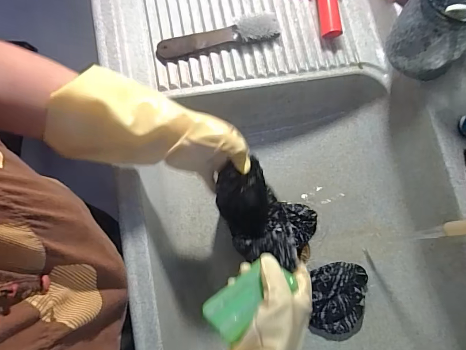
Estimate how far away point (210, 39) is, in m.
0.559
